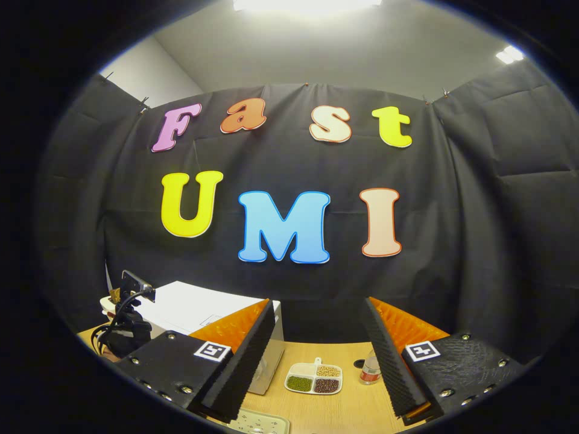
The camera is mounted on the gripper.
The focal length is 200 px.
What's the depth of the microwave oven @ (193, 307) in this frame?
~40.5 cm
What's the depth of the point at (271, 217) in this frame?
~69.2 cm
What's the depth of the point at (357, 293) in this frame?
~63.6 cm
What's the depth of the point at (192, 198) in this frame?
~73.0 cm
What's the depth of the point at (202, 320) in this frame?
~34.3 cm
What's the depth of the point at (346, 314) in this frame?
~63.2 cm
